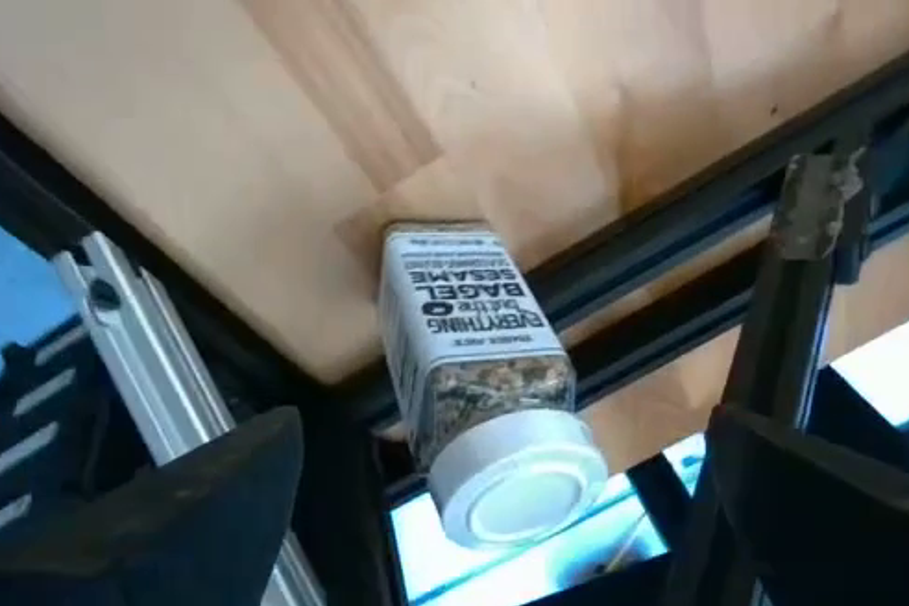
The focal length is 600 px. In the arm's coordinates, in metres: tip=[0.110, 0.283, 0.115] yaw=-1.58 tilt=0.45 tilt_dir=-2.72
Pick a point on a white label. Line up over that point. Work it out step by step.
White label: at (457, 305)
Where the gripper would land: (420, 136)
Error right in the image ~ 0.002 m
Error up in the image ~ -0.030 m
Image right, in the arm's axes = (cos(yaw), sin(yaw)) = (cos(-1.58), sin(-1.58)) = (-0.009, -1.000)
Image up, in the arm's axes = (-sin(yaw), cos(yaw)) = (1.000, -0.009)
Move = error right * image right + error up * image up = 0.002 * (-0.009, -1.000) + (-0.030) * (1.000, -0.009) = (-0.030, -0.002) m
Goal = tip + move = (0.110, 0.283) + (-0.030, -0.002) = (0.080, 0.281) m
Distance to move = sqrt((-0.030)**2 + (-0.002)**2) = 0.030 m
Lined up before the move (within 0.02 m)? 0.030 >= 0.02, so no
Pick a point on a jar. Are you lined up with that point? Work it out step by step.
Jar: at (483, 372)
Where the gripper would land: (420, 136)
Error right in the image ~ 0.004 m
Error up in the image ~ -0.030 m
Image right, in the arm's axes = (cos(yaw), sin(yaw)) = (cos(-1.58), sin(-1.58)) = (-0.009, -1.000)
Image up, in the arm's axes = (-sin(yaw), cos(yaw)) = (1.000, -0.009)
Move = error right * image right + error up * image up = 0.004 * (-0.009, -1.000) + (-0.030) * (1.000, -0.009) = (-0.030, -0.004) m
Goal = tip + move = (0.110, 0.283) + (-0.030, -0.004) = (0.080, 0.279) m
Distance to move = sqrt((-0.030)**2 + (-0.004)**2) = 0.030 m
Lined up (within 0.02 m)? 0.030 >= 0.02, so no
